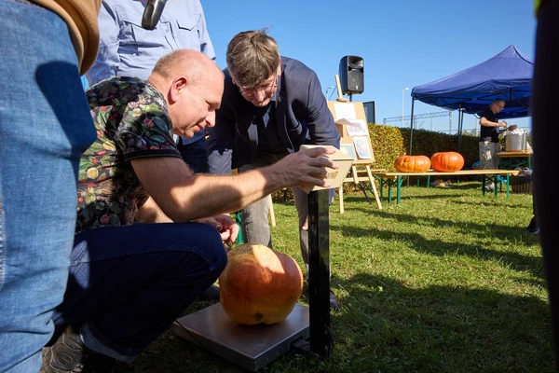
Query: What's the camera's distance to the eyeglasses at pixel x=259, y=89? (Unit: m)
Result: 2.20 m
Query: What depth does the camera see the dark blue trousers at pixel x=137, y=283 at? (Unit: m)
Result: 1.55 m
Query: How far does the camera sit from the spot at x=61, y=175? (Unit: m)
Result: 1.05 m
Query: Which is nearer in depth, the spot at x=163, y=305 or the metal scale platform at pixel x=242, y=336?
Result: the spot at x=163, y=305
